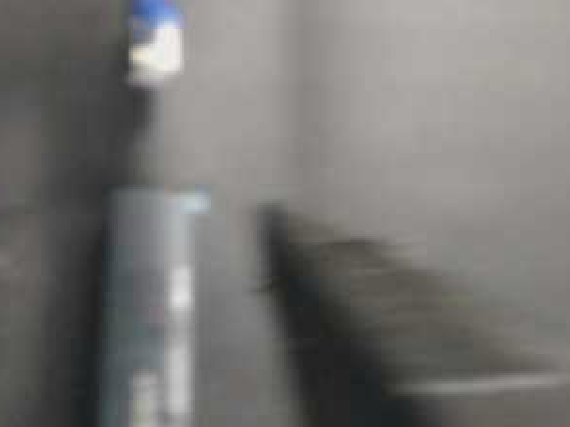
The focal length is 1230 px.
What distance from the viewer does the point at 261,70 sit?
1.165ft

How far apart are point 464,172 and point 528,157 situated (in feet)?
0.068

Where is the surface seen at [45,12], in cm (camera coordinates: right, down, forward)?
(-6.8, -5.7, 34.5)

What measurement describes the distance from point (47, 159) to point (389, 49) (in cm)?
10.7

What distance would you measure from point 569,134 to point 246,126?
3.82 inches

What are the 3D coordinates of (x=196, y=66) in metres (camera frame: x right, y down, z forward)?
(-0.025, -0.042, 0.351)

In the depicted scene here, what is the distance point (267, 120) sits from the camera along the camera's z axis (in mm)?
350

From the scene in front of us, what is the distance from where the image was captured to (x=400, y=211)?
1.146 feet

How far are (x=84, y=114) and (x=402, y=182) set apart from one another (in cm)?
9.2

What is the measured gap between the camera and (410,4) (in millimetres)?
373

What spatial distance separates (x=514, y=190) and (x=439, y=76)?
0.040 metres

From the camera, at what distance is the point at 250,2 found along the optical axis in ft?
1.185

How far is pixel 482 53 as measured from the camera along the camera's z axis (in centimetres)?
37.3

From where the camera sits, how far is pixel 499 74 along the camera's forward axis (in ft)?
1.222

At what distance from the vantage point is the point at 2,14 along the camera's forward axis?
0.342 m

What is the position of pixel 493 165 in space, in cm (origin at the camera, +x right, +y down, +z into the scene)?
(6.0, -1.4, 36.1)

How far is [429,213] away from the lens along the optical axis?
351mm
